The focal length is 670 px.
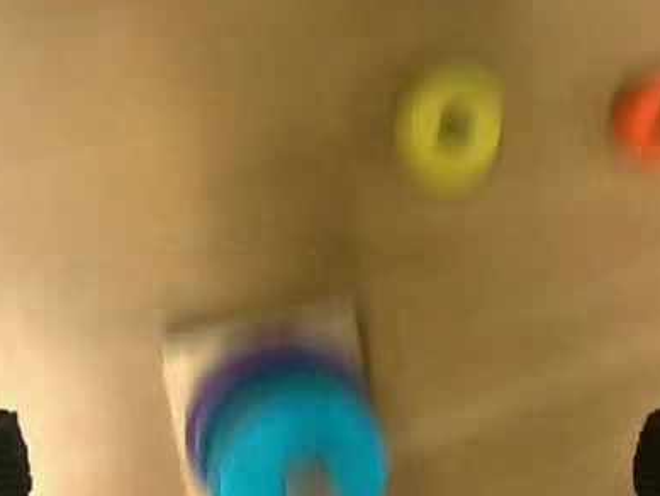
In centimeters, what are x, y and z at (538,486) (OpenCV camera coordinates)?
(10.6, 12.1, 34.1)

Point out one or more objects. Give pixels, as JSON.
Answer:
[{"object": "purple ring", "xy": [251, 371]}]

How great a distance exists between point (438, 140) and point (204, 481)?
17.1 cm

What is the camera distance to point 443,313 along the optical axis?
1.054 feet

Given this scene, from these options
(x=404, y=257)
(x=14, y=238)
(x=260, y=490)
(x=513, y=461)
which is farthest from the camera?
(x=513, y=461)

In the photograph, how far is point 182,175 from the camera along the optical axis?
0.941ft

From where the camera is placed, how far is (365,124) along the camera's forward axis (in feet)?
1.00

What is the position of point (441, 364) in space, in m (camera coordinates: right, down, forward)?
(0.054, 0.056, 0.323)

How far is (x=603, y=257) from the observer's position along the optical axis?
340 mm

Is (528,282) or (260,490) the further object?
(528,282)

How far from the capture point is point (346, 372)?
0.27m

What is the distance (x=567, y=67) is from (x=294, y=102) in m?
0.14

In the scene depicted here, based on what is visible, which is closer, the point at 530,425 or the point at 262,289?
the point at 262,289

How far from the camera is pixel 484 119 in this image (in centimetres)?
29.7

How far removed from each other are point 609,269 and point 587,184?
0.05 metres

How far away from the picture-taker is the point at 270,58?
11.48 inches

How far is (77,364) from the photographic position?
0.928 feet

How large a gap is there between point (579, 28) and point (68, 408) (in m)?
0.30
